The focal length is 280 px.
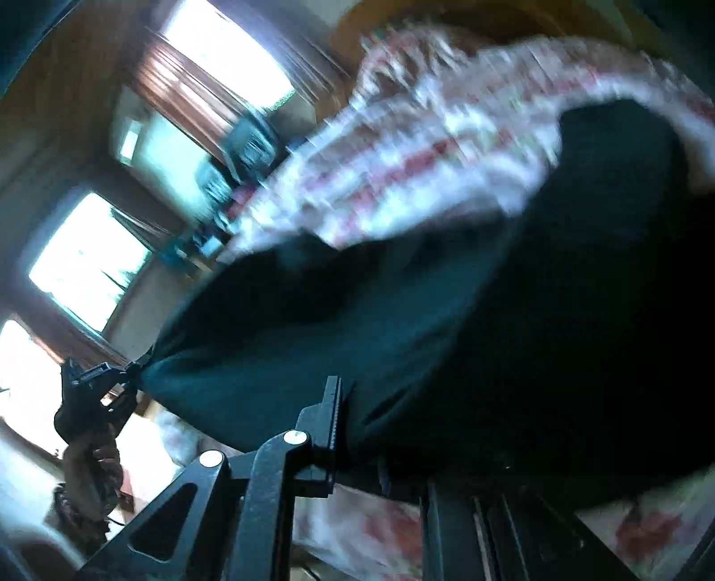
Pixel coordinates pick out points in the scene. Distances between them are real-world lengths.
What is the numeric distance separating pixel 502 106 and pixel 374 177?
10.16 inches

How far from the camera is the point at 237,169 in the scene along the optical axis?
1.925m

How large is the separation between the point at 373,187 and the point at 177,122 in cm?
255.6

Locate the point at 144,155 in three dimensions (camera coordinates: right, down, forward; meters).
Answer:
(-2.420, -1.799, 2.074)

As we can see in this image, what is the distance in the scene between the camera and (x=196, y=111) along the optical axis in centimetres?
160.5

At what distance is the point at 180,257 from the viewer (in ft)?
8.629

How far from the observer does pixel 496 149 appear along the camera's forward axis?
27.3 cm

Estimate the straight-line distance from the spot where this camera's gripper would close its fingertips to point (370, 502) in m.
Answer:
0.107

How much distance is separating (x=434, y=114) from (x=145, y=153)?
10.766ft

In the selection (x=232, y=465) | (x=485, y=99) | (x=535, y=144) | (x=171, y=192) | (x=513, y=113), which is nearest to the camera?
(x=232, y=465)

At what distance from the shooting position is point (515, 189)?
0.222 m

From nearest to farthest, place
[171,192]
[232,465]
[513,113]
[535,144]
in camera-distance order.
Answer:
[232,465] < [535,144] < [513,113] < [171,192]

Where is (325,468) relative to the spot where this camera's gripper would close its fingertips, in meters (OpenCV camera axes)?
(-0.009, 0.007, -0.062)

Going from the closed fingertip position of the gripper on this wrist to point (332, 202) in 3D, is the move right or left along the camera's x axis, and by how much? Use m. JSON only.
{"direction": "left", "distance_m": 0.039}

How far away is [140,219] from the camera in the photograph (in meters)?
2.496

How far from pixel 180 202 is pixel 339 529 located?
138.47 inches

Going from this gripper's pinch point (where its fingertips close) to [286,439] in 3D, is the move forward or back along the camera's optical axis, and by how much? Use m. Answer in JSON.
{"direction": "back", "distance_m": 0.055}

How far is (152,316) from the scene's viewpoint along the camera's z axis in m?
2.671

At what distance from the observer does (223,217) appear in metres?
1.940

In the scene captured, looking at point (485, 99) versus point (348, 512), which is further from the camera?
point (485, 99)

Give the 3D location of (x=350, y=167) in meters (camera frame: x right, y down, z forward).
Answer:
(-0.009, -0.311, 0.536)

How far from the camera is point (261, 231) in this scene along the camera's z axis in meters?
0.537

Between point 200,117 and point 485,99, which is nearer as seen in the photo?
point 485,99

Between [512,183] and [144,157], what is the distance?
3.590 m

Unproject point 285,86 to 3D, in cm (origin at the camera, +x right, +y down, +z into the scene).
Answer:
(-50.2, -163.0, 145.0)

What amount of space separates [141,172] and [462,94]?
360.1 centimetres

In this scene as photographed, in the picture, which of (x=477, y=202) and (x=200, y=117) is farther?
(x=200, y=117)
